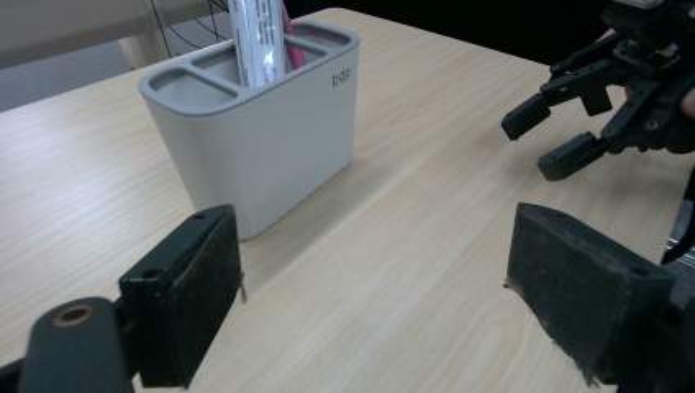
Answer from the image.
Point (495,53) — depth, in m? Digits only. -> 0.542
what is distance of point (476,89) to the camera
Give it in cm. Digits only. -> 45.2
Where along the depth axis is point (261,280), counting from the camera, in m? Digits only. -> 0.242
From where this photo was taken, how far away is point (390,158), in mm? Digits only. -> 346
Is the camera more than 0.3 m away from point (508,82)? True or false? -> True.
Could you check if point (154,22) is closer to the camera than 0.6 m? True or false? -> False.
